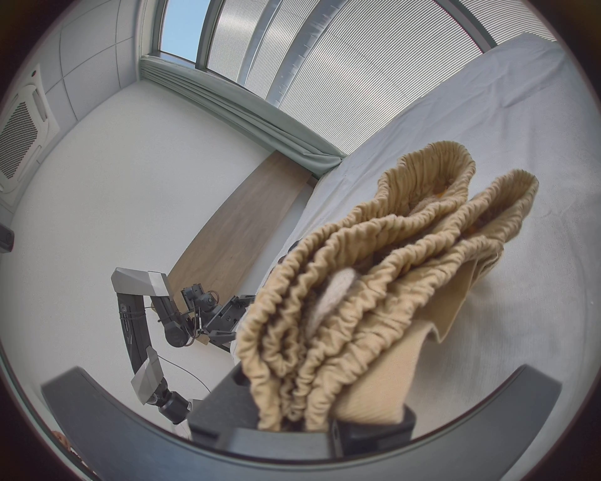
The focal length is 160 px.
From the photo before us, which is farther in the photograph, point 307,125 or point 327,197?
point 307,125

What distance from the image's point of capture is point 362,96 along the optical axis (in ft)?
2.575

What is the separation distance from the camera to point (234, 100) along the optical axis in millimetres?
983

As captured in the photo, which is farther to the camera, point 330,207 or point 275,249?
point 275,249

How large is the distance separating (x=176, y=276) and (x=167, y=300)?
60.3cm

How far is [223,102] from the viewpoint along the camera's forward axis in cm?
100.5

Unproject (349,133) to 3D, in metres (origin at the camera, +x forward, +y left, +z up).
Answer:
(1.025, -0.366, 0.783)

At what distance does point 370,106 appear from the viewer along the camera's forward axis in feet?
2.669

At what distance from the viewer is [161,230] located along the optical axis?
0.806 m

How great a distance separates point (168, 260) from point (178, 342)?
2.316ft

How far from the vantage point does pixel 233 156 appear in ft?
3.798

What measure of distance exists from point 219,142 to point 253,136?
293 millimetres

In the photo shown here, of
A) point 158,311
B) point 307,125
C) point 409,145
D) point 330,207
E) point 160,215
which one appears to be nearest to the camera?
point 158,311

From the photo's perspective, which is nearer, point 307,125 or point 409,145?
point 409,145

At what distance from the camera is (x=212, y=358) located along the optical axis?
0.720 metres

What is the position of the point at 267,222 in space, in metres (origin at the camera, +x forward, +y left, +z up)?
(1.096, 0.220, 0.127)

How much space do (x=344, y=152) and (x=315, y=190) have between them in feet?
1.288

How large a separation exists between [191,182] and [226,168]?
28.3 centimetres

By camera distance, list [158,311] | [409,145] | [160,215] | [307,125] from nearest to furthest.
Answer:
1. [158,311]
2. [409,145]
3. [160,215]
4. [307,125]

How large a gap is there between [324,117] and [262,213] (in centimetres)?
82.9

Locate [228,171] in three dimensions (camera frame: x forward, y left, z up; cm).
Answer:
(110.6, 53.4, 52.5)

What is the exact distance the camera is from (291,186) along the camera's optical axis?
1.263 meters

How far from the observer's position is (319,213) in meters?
0.782
